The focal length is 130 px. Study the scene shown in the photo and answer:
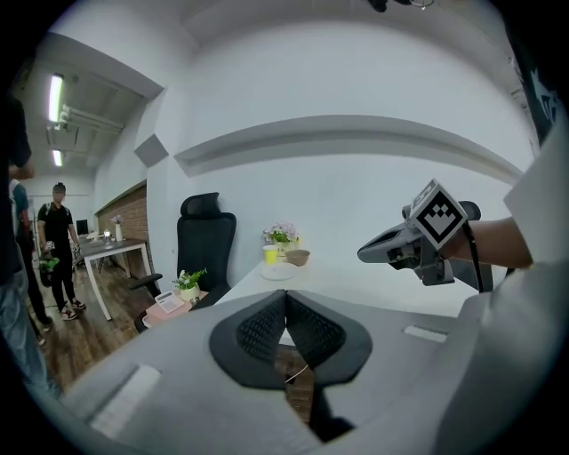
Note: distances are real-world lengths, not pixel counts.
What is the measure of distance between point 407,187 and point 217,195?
117.7 cm

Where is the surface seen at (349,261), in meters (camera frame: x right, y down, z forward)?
(0.391, 0.214, 0.742)

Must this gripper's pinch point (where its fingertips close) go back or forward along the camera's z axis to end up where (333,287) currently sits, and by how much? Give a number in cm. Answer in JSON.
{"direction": "forward", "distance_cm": 28.5}

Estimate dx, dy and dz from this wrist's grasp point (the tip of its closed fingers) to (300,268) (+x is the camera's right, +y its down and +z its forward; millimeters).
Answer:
(59, 131, 450)

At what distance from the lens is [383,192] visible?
0.66m

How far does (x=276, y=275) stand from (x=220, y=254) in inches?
17.98

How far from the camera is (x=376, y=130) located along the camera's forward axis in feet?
2.01

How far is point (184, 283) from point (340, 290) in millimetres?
785

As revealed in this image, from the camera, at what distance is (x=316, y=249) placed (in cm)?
78.0

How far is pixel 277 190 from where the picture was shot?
79.8 centimetres

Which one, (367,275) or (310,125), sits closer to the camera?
(367,275)

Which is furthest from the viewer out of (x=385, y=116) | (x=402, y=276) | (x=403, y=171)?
(x=403, y=171)

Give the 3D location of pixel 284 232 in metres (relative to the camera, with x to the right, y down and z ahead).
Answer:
(0.003, 0.032, 0.676)

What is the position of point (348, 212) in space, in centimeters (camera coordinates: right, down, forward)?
(36.2, -7.6, 72.0)

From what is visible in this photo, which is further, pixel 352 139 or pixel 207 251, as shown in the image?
pixel 207 251

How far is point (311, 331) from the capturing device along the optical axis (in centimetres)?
7.5

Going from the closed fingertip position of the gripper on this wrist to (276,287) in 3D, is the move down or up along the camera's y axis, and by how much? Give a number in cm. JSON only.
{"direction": "down", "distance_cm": 14.8}

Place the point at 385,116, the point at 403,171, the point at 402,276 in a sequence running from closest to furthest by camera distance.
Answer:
the point at 402,276 → the point at 385,116 → the point at 403,171

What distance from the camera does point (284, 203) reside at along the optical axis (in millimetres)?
796

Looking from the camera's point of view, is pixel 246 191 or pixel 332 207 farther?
pixel 246 191

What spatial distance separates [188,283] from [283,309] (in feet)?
2.66

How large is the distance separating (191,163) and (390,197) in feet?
4.81

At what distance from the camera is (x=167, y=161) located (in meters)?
0.77

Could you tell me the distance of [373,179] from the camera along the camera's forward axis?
0.67 meters

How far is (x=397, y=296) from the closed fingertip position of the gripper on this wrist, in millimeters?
394

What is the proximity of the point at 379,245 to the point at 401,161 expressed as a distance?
2.621 feet

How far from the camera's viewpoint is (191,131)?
2.399 feet
